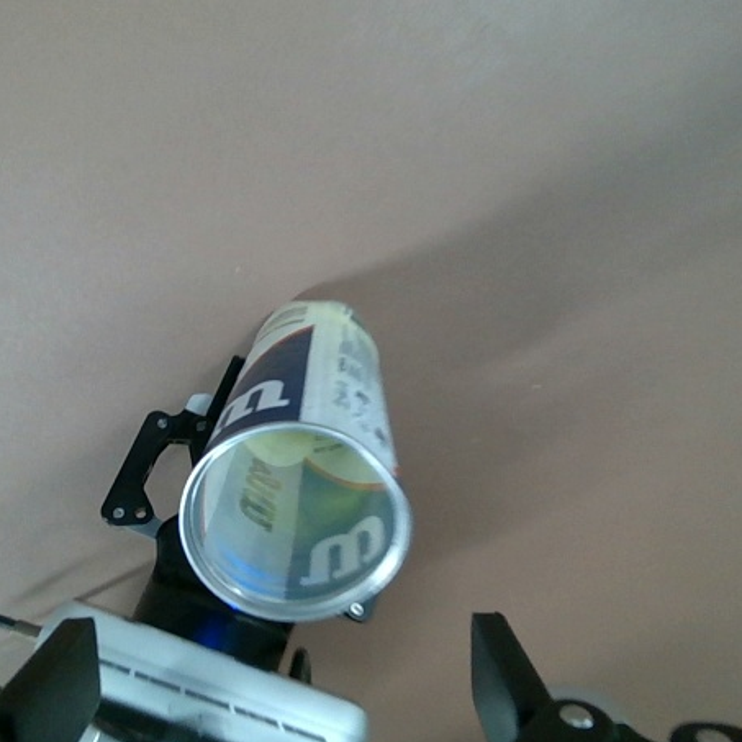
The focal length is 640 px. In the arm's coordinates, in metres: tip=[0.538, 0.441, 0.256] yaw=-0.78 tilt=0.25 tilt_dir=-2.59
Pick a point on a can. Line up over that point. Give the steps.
Can: at (294, 508)
Going straight down, the gripper lands at: (328, 356)
Offset right in the picture ~ -0.009 m
Offset up in the picture ~ -0.028 m
Picture right, in the arm's axes = (cos(yaw), sin(yaw)) = (cos(-0.78), sin(-0.78)) = (0.711, -0.703)
Picture up, in the arm's axes = (-sin(yaw), cos(yaw)) = (0.703, 0.711)
Move = offset right * picture right + offset up * picture up = -0.009 * (0.711, -0.703) + (-0.028) * (0.703, 0.711) = (-0.026, -0.014) m
New position = tip + move = (0.538, 0.441) + (-0.026, -0.014) = (0.512, 0.427) m
Distance to move = sqrt((-0.026)**2 + (-0.014)**2) = 0.030 m
Already lined up (within 0.02 m)? 0.030 >= 0.02, so no
